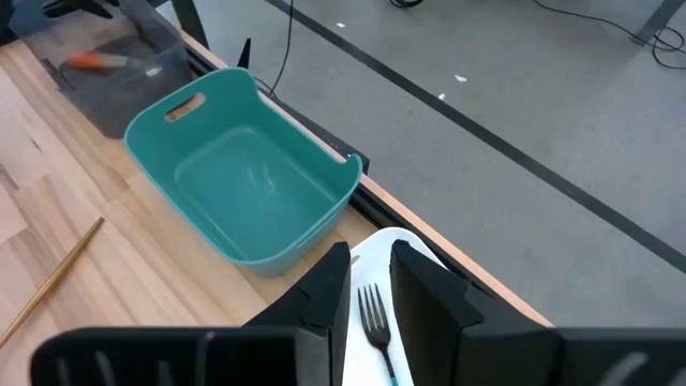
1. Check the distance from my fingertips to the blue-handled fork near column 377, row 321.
22.3 centimeters
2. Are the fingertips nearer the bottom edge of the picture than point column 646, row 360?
no
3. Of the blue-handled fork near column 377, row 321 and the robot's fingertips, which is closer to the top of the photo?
the robot's fingertips
